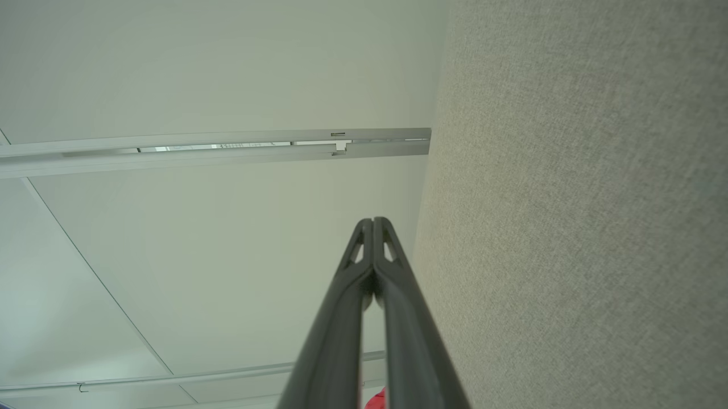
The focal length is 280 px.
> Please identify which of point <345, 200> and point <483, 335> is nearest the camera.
point <483, 335>
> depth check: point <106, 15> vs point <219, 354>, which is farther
point <219, 354>
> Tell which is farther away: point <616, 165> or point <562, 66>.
point <562, 66>
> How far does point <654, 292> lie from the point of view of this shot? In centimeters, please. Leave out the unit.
11.9
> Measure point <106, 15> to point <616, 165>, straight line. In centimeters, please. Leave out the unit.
73.7
